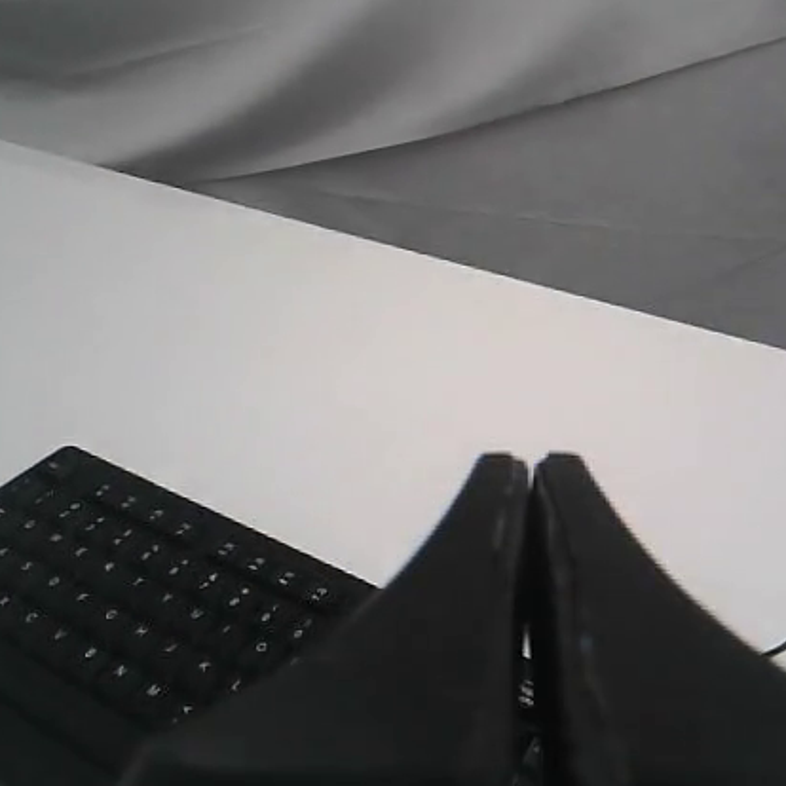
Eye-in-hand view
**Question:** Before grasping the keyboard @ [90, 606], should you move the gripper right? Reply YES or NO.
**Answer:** NO.

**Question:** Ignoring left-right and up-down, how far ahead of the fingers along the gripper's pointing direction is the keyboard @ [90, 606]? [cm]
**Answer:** The approach-axis offset between the TCP and the keyboard @ [90, 606] is 25.4 cm.

